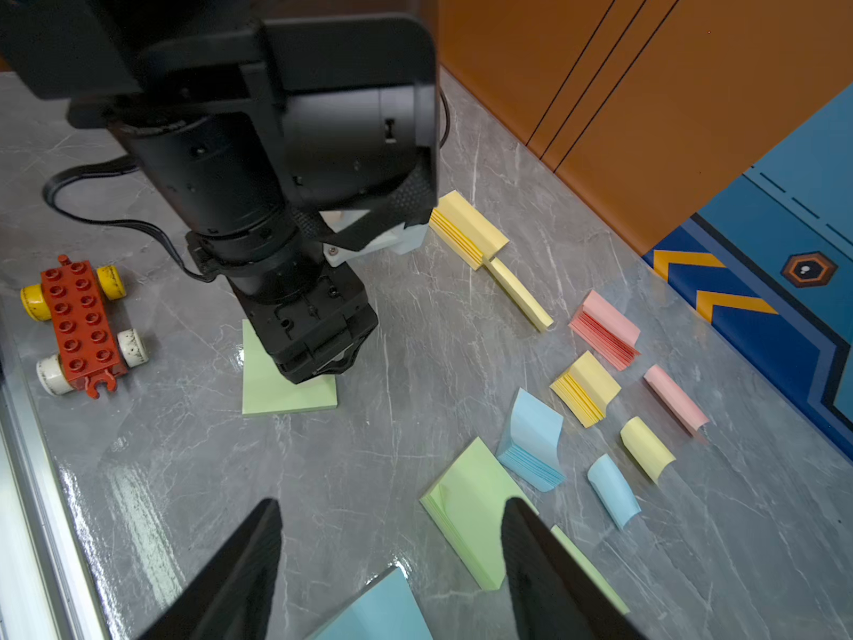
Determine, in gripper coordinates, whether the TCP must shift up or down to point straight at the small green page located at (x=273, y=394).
Down.

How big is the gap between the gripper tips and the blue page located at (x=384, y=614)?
20.7 cm.

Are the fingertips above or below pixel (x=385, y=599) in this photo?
Above.

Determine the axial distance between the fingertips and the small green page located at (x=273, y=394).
18.3 cm.

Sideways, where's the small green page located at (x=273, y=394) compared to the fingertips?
Left: 10.4 cm.

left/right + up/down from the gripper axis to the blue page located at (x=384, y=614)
Left: 0.7 cm; down: 19.4 cm.

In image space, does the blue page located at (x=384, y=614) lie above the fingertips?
No.

